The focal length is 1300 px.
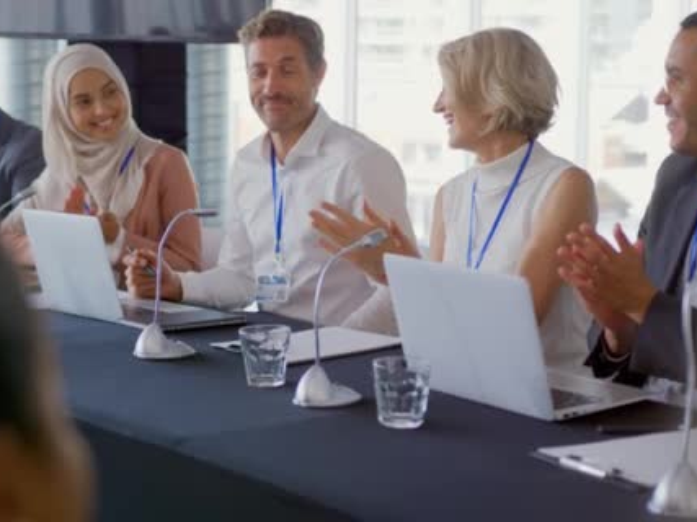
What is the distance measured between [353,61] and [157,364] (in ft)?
18.0

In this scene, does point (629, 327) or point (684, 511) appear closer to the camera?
point (684, 511)

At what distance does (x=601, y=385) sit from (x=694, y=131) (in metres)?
0.59

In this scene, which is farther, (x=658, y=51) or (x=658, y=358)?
(x=658, y=51)

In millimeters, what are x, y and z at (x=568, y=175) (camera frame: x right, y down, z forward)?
(476, -185, 2820)

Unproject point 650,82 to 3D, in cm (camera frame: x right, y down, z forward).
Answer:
(182, -108, 787)

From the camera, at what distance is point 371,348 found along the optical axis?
2603 millimetres

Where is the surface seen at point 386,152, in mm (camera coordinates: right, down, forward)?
(98, -284, 3405)

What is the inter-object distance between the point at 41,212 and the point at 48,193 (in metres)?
1.02

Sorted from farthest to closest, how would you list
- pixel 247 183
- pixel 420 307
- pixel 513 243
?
pixel 247 183 > pixel 513 243 > pixel 420 307

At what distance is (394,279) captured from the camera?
2.20 m

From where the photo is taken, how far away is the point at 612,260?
219 centimetres

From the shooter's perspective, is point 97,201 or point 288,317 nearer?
point 288,317

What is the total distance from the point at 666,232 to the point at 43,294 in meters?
1.56

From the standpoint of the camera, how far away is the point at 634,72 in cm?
785

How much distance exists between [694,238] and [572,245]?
0.41m

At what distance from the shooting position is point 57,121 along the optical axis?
3961mm

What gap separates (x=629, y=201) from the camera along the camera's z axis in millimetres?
7978

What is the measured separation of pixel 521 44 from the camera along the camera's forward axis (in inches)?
116

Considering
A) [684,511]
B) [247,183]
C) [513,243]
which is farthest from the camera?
[247,183]

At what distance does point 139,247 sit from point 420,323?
1.65 metres

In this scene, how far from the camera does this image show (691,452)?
1769mm

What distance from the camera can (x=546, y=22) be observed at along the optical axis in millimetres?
7824
